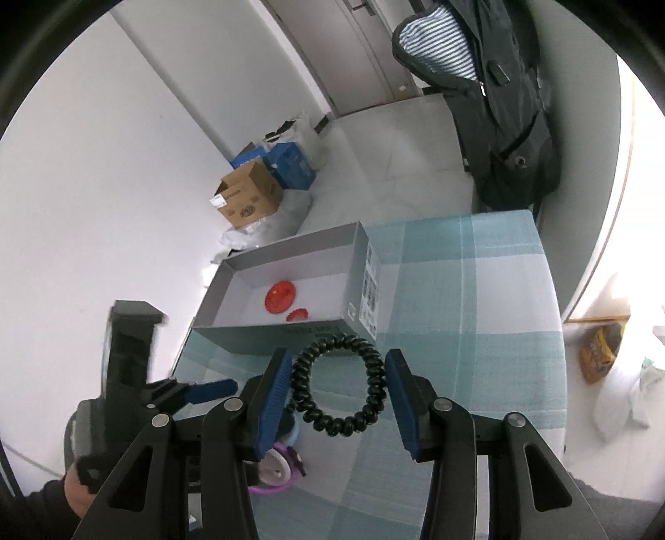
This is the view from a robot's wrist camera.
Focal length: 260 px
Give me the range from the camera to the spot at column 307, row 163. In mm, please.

Around 1352 mm

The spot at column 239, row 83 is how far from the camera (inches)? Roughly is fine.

Around 46 in

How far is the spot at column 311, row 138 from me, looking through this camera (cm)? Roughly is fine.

Around 137 cm

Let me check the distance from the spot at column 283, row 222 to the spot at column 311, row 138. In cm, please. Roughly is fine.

Around 69 cm

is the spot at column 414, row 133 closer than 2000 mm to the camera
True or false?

True

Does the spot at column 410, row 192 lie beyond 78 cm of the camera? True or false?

True

